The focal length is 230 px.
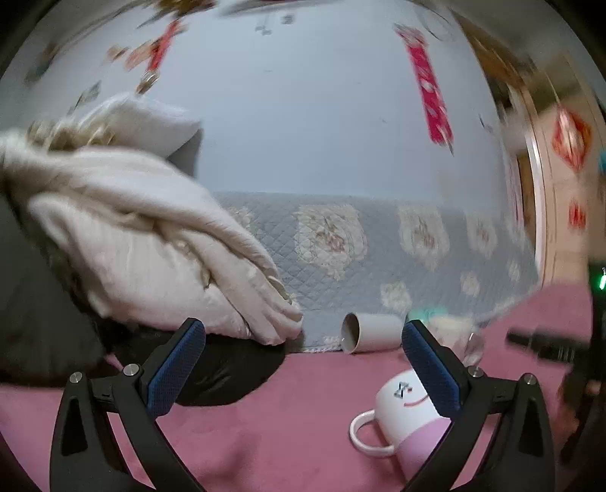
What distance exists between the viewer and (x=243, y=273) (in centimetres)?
32.4

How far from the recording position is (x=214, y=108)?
64.0 centimetres

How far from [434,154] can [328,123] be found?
42.3 centimetres

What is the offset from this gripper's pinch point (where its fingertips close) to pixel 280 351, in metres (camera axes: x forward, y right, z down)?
(0.241, -0.036, 0.133)

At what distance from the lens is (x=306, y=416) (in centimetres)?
22.1

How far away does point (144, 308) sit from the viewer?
0.201m

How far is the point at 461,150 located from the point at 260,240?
2.885 feet

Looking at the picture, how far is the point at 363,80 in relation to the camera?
0.681 m

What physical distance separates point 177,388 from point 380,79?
1.020 m

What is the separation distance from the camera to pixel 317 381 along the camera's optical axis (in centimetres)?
30.5

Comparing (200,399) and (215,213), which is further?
(215,213)

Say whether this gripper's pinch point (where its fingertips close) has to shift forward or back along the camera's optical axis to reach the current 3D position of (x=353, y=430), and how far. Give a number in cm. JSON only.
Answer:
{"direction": "forward", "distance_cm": 5.5}

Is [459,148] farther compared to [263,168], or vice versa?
[459,148]

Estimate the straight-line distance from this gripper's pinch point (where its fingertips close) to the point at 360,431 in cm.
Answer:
18.3

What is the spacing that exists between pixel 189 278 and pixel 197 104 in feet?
2.312

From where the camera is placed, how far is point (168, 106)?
17.38 inches

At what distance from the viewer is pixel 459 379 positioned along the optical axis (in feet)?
0.190

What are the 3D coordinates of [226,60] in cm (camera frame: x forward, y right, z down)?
(62.7, -28.6, -73.0)

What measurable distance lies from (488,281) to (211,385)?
2.744ft

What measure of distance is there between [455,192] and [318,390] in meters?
0.840

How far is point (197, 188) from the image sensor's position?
0.362 m

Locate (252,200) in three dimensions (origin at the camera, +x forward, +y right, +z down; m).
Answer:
(0.598, -0.129, -0.139)

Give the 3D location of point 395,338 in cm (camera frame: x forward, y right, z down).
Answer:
(41.0, 18.4, 16.9)

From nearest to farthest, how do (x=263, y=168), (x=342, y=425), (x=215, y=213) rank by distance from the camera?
(x=342, y=425) → (x=215, y=213) → (x=263, y=168)

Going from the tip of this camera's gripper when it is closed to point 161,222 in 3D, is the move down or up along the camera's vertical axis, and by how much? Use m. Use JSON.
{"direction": "up", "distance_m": 0.075}

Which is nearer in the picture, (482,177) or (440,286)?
(440,286)

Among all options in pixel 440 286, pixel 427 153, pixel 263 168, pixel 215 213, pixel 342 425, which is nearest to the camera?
pixel 342 425
